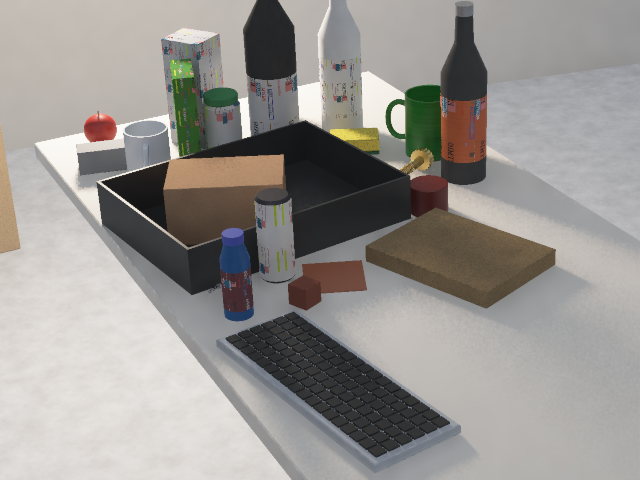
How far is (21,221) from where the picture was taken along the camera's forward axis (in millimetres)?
4144

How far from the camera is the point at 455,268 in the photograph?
1962mm

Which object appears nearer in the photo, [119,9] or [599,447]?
[599,447]

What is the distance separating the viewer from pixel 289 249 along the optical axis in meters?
1.982

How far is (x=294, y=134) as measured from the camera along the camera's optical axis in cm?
235.6

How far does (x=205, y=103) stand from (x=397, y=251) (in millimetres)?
525

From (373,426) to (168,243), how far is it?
50.9 centimetres

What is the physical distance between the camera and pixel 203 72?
2400 millimetres

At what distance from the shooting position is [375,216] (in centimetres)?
212.8

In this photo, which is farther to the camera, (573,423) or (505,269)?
(505,269)

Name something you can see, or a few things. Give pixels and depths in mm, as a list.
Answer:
- box (217, 194): 2079 mm
- tile (337, 276): 2008 mm

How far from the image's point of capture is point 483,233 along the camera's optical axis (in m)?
2.056

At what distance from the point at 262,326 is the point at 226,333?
0.054 meters

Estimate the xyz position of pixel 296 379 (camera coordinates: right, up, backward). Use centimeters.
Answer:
(-3.0, -17.8, -174.2)

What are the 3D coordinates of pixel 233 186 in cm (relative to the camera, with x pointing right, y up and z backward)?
(-13.2, 8.2, -207.3)

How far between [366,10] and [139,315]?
5.426 ft

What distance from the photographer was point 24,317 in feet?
11.882

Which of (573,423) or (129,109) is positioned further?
(129,109)
